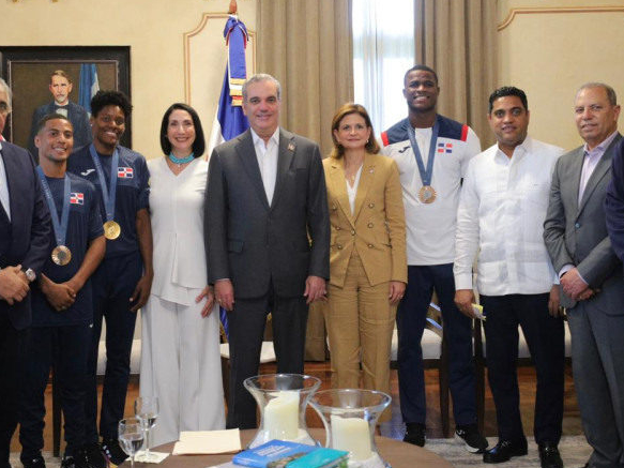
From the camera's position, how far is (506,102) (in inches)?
143

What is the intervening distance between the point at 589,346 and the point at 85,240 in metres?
2.19

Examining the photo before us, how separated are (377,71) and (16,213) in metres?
3.74

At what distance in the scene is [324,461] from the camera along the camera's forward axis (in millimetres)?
1862

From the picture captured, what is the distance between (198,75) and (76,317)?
3.04 meters

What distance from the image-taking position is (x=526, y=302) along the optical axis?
3.59 m

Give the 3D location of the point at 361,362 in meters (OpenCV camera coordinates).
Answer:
(0.24, 0.63, 3.95)

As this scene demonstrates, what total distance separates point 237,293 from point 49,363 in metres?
0.84

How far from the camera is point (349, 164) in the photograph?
3802 millimetres

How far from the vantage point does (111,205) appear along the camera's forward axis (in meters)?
3.57

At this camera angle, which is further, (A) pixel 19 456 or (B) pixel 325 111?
(B) pixel 325 111

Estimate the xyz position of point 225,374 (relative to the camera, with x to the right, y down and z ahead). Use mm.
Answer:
(-443, 717, 4110)

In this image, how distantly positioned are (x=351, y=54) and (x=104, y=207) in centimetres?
299

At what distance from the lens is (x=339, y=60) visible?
6.01 m

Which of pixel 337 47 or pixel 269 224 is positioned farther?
pixel 337 47

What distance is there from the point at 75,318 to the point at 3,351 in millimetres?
451

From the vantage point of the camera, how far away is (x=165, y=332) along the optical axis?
145 inches

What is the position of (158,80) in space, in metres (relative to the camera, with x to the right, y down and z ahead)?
(-1.14, -1.14, 5.99)

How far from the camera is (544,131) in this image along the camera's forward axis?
612cm

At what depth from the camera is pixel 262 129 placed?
11.6ft
